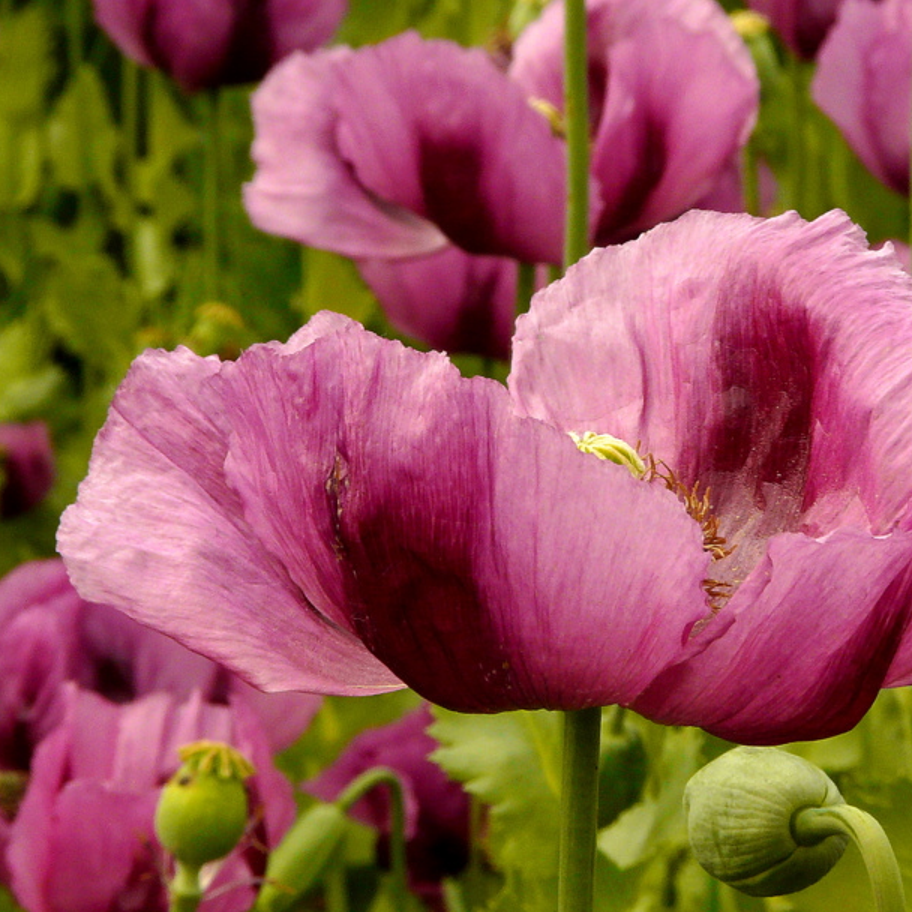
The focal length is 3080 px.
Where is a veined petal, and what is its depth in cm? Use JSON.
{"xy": [459, 528], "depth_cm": 30.5}
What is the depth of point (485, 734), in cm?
48.7
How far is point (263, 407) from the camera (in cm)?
30.6
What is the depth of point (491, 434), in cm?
30.3
